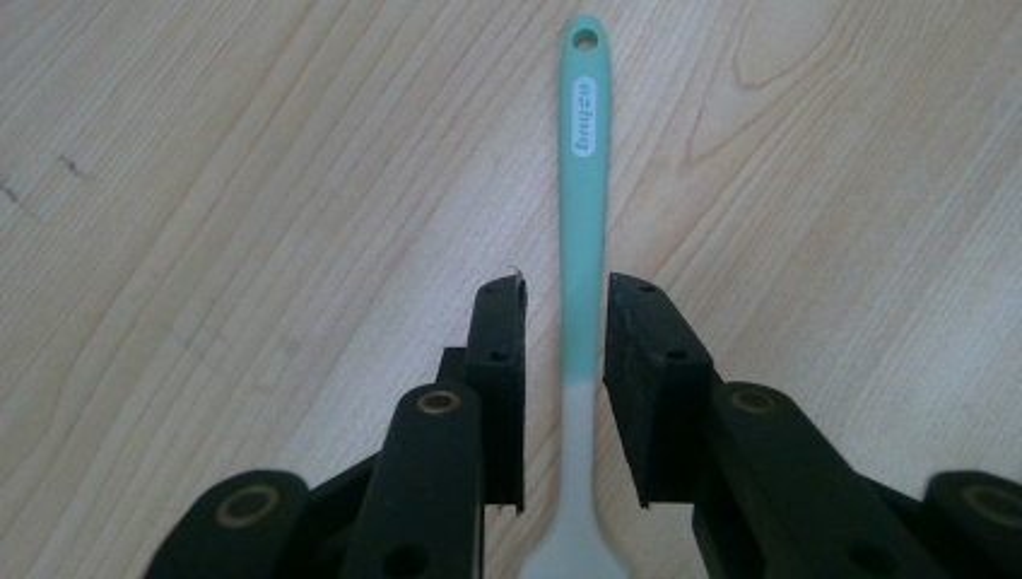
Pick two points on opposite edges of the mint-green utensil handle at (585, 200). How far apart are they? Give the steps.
Actual size ≈ 1.3 cm
Edges: (560, 200), (603, 200)
Apparent size = 603 - 560 = 43 px
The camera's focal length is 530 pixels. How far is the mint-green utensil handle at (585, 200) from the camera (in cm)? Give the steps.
Distance from the camera = focal length × actual size / apparent size = 530 × 1.3 / 43 = 16.0 cm
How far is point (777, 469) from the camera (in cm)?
5.9
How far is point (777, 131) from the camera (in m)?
0.154
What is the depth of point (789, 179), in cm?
15.2
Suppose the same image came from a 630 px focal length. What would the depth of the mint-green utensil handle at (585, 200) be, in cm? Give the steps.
Distance from the camera = focal length × actual size / apparent size = 630 × 1.3 / 43 = 19.0 cm
